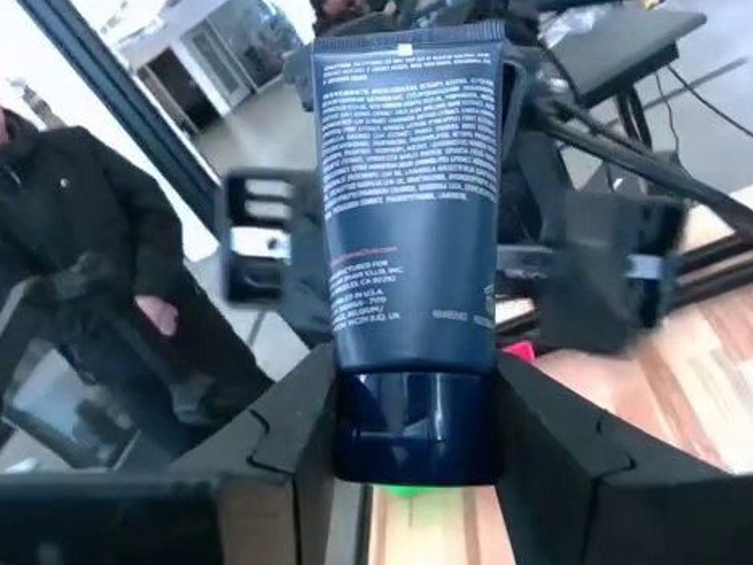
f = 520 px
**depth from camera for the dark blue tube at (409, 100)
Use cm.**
It's roughly 10.5 cm from the lens.

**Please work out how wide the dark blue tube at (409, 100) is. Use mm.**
roughly 32 mm

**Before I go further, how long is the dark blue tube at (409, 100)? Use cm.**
Approximately 8.9 cm.

